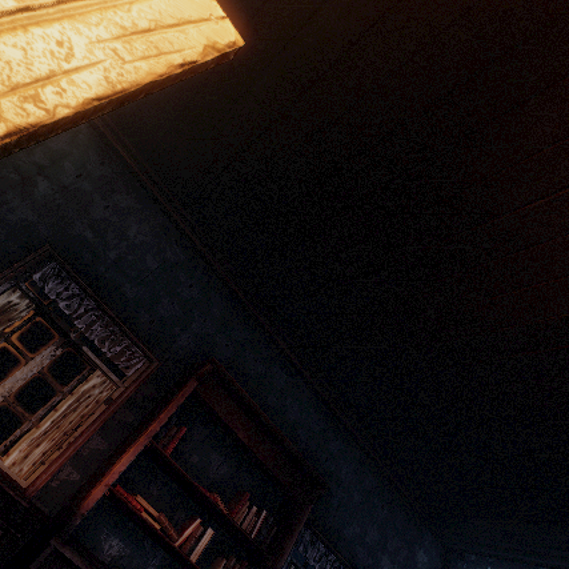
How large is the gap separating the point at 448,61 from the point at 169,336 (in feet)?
11.4

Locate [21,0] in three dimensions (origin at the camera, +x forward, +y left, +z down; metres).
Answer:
(1.13, 0.67, -0.72)

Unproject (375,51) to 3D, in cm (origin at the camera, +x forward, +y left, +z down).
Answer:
(311, -63, -161)

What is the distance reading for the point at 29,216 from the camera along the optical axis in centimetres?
403

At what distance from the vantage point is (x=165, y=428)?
12.9ft

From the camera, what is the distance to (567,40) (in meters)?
2.58

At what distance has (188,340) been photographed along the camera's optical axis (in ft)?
15.3

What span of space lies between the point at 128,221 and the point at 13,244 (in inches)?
45.2

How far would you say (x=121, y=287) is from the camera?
438cm

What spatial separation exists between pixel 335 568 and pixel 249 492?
1564 mm

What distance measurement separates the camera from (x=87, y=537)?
3474 millimetres

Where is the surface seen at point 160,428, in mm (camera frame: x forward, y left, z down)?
(3903, 1169, 1366)

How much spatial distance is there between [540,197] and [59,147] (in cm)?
441

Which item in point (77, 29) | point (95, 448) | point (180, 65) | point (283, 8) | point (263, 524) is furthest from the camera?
point (263, 524)

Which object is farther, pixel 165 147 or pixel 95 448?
pixel 165 147

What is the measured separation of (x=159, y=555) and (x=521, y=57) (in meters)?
4.80

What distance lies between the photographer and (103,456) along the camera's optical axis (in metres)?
3.76

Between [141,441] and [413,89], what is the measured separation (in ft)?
11.5

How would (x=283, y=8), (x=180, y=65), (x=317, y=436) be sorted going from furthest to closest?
(x=317, y=436) > (x=283, y=8) > (x=180, y=65)

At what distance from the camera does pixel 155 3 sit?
56.3 inches

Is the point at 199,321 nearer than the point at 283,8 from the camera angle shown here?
No

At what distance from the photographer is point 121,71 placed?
1.26m

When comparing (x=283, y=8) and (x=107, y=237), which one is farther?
(x=107, y=237)
